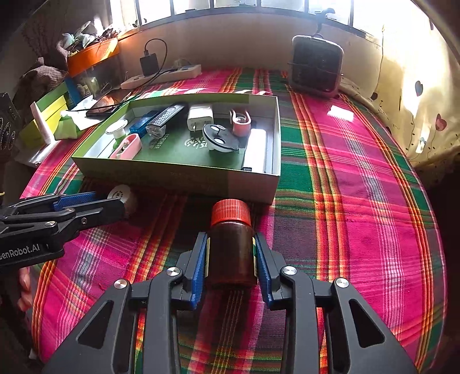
Query: From where this photo was taken, how far away is the small heater seen at column 316, row 64 (millimetres)?
Result: 252 millimeters
Query: How wide is the brown bottle seen at column 231, row 253 where the fingers would close on it (millimetres)?
Result: 26 millimeters
Query: Is the brown bottle seen at column 231, row 253 nearer the camera than the green box seen at column 172, row 175, or is it the reverse?
Result: the brown bottle
